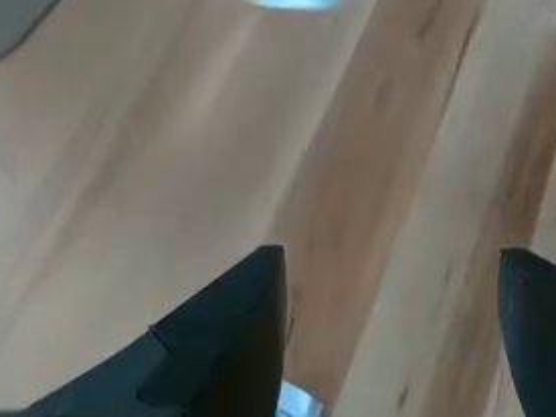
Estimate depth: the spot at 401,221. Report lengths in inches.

9 in

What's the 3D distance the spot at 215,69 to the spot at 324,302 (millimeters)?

109 mm

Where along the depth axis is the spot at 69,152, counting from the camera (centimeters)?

26 cm

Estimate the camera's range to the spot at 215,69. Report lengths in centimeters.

27 cm

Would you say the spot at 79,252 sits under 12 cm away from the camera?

no

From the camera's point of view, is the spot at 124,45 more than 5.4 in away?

yes

